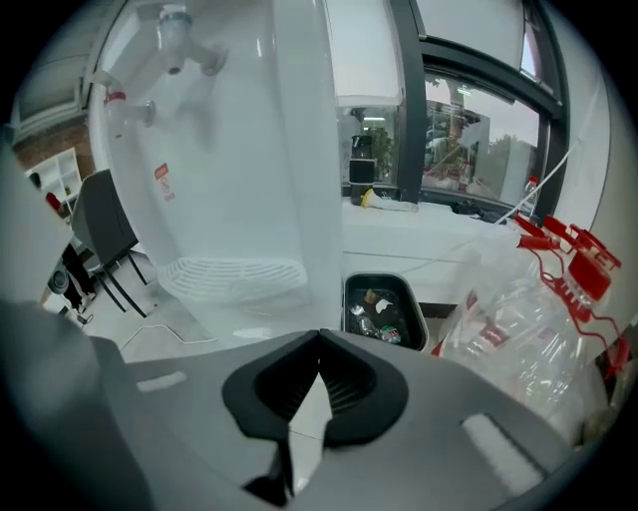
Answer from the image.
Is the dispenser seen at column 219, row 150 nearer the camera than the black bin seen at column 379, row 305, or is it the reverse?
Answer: the dispenser
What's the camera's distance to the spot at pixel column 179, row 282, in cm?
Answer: approximately 13.8 cm
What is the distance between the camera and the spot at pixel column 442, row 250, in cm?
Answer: approximately 36.7 cm
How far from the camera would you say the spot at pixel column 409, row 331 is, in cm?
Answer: approximately 34.3 cm
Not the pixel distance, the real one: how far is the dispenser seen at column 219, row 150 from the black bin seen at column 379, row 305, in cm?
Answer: approximately 48.8 cm
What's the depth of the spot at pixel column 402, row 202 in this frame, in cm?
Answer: approximately 46.4 cm
